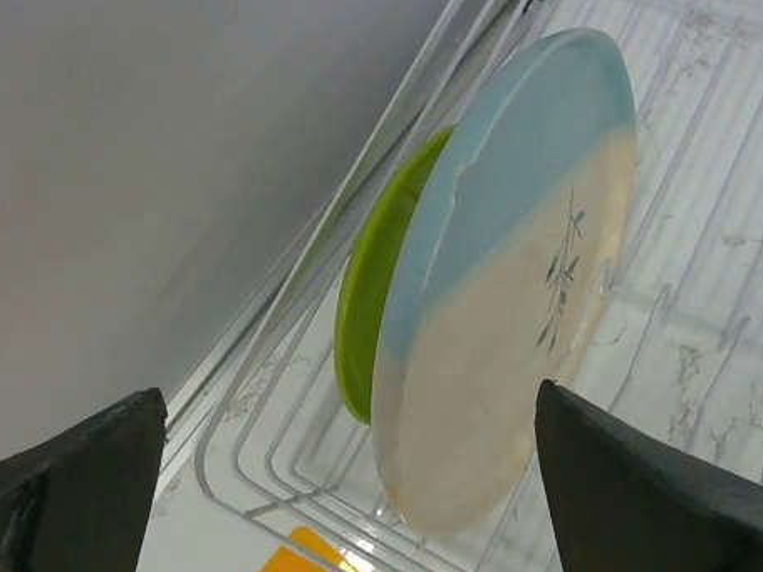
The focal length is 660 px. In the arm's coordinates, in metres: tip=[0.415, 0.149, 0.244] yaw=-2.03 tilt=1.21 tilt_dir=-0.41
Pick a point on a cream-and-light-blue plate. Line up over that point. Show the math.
Cream-and-light-blue plate: pixel (510, 245)
Where the gripper would land: (381, 448)
Error right in the picture ~ 0.049 m
Error up in the picture ~ 0.075 m
Picture right, in the arm's axes = (cos(yaw), sin(yaw)) = (cos(-2.03), sin(-2.03)) = (-0.443, -0.896)
Picture up, in the arm's axes = (-sin(yaw), cos(yaw)) = (0.896, -0.443)
Move = error right * picture right + error up * picture up = 0.049 * (-0.443, -0.896) + 0.075 * (0.896, -0.443) = (0.045, -0.077) m
Target = tip + move = (0.415, 0.149) + (0.045, -0.077) = (0.460, 0.072) m
Distance to move = sqrt(0.045**2 + (-0.077)**2) = 0.089 m
Lined up to begin with (within 0.02 m)? 0.089 >= 0.02, so no
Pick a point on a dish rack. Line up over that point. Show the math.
Dish rack: pixel (735, 349)
Where the gripper would land: (381, 448)
Error right in the picture ~ 0.181 m
Error up in the picture ~ 0.070 m
Picture right, in the arm's axes = (cos(yaw), sin(yaw)) = (cos(-2.03), sin(-2.03)) = (-0.443, -0.896)
Picture up, in the arm's axes = (-sin(yaw), cos(yaw)) = (0.896, -0.443)
Move = error right * picture right + error up * picture up = 0.181 * (-0.443, -0.896) + 0.070 * (0.896, -0.443) = (-0.017, -0.193) m
Target = tip + move = (0.415, 0.149) + (-0.017, -0.193) = (0.398, -0.044) m
Distance to move = sqrt((-0.017)**2 + (-0.193)**2) = 0.194 m
Lined up to begin with (within 0.02 m)? 0.194 >= 0.02, so no
